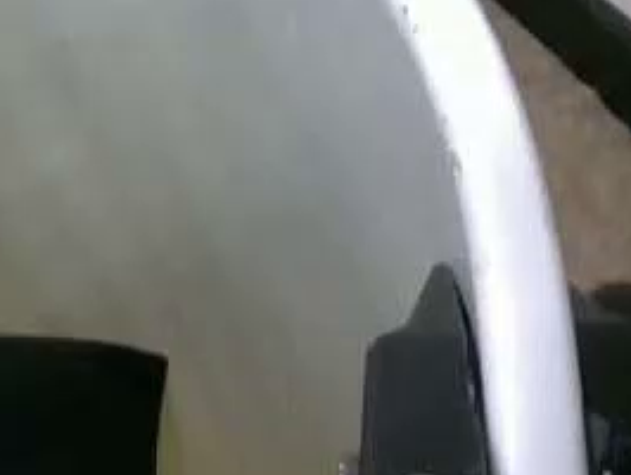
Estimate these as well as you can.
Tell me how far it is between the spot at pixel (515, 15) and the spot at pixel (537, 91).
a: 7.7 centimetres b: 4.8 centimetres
b
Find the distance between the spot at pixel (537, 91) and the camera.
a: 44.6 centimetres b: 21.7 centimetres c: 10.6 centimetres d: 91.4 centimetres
a
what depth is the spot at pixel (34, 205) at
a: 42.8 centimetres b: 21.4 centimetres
b
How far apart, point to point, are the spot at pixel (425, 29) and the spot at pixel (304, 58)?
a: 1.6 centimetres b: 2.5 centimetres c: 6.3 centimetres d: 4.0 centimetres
d
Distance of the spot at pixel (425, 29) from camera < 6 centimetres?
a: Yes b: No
b
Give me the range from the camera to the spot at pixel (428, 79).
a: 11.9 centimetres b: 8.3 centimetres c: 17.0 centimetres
a
